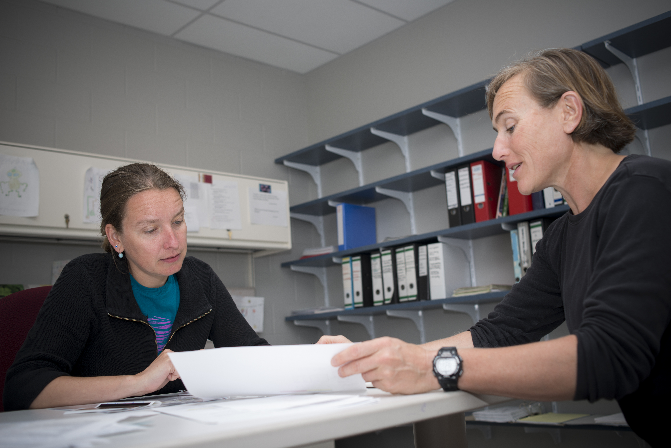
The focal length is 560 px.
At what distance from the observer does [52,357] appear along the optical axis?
1.27 m

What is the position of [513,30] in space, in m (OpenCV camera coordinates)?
(0.92, -1.00, 2.88)

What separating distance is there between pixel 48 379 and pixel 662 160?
4.16 feet

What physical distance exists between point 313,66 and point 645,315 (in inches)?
136

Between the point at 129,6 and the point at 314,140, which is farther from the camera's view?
the point at 314,140

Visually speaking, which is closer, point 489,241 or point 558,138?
point 558,138

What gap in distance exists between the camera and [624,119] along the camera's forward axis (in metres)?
1.13

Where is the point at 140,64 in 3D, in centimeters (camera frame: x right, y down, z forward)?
(-115, -94, 328)

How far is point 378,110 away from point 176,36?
1325 millimetres

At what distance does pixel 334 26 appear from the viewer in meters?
3.40

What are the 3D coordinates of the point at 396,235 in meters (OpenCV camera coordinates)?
(0.36, 0.07, 3.35)

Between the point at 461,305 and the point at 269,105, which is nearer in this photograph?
the point at 461,305

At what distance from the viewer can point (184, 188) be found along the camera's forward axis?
2570 millimetres

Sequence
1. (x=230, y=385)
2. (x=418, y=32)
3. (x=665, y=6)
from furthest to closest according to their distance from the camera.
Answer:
(x=418, y=32), (x=665, y=6), (x=230, y=385)

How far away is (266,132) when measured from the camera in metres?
3.80

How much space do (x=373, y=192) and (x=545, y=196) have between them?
3.66 feet

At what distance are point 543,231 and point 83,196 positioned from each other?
204 cm

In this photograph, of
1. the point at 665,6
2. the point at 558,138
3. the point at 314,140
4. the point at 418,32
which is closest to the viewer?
the point at 558,138

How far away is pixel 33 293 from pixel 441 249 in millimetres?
1804

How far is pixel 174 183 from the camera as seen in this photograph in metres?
1.70

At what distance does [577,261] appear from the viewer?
108 cm

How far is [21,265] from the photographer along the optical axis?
105 inches

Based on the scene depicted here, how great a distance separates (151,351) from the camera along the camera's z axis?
1.52 m
